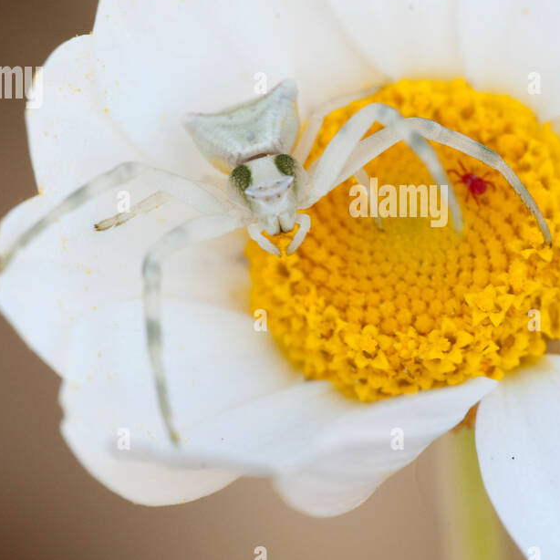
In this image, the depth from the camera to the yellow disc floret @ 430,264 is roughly 6.5 centimetres.
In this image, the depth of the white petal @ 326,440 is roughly 5.5 centimetres.
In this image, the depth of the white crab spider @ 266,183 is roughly 6.4 centimetres.
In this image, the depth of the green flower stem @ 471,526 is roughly 6.6 centimetres.
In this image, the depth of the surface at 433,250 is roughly 6.5 centimetres.
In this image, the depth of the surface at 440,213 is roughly 6.5 centimetres.
